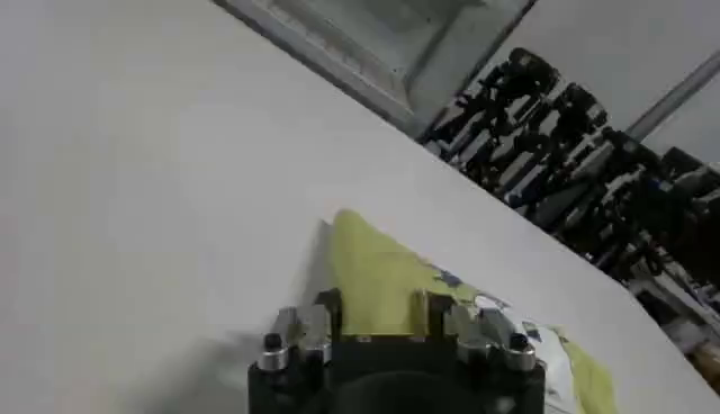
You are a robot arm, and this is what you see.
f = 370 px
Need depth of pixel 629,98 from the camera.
roughly 167 cm
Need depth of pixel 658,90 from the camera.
roughly 164 cm
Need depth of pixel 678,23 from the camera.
roughly 149 cm
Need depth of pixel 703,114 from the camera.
roughly 168 cm
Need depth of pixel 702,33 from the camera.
roughly 151 cm
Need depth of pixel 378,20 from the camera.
roughly 125 cm
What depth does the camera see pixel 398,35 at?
roughly 125 cm
